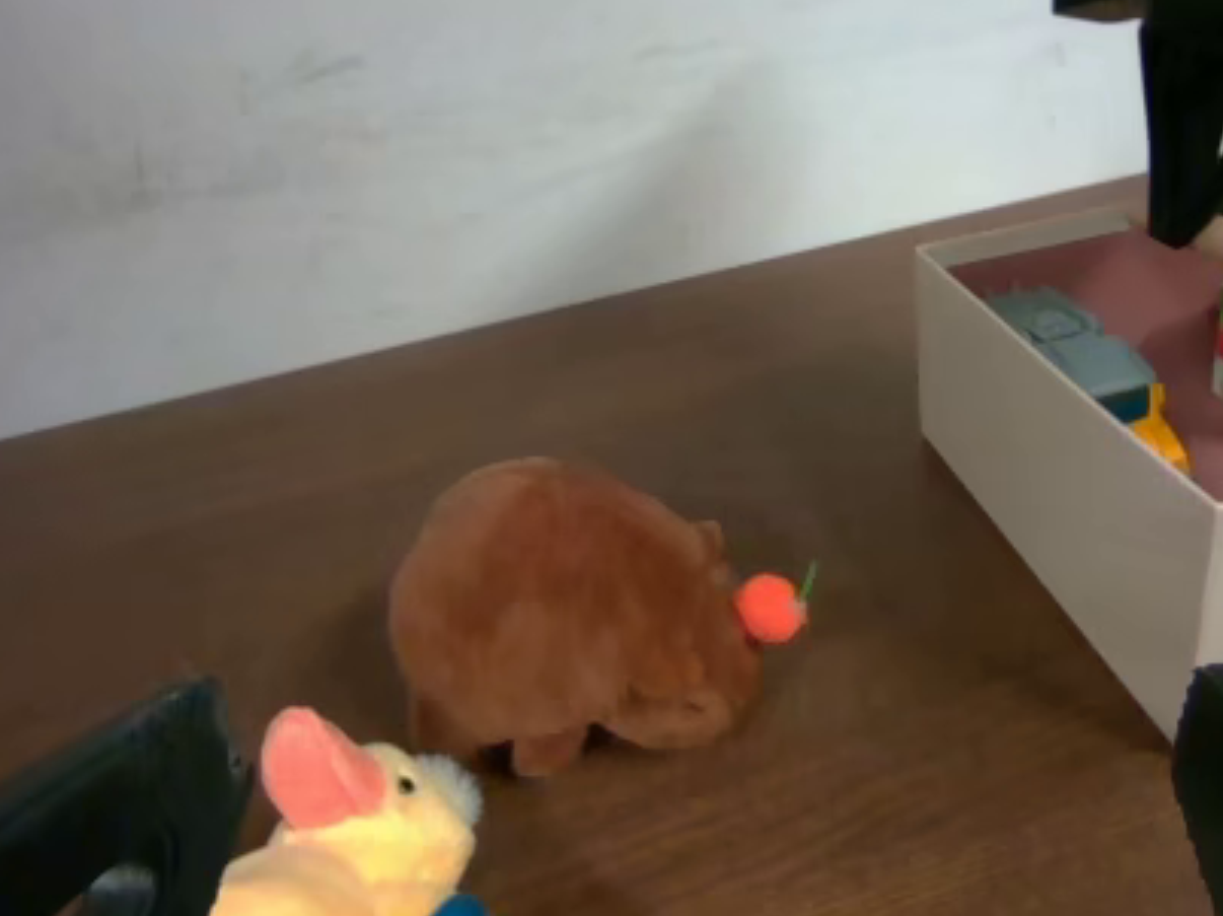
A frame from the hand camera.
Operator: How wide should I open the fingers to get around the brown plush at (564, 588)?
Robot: approximately 10.3 cm
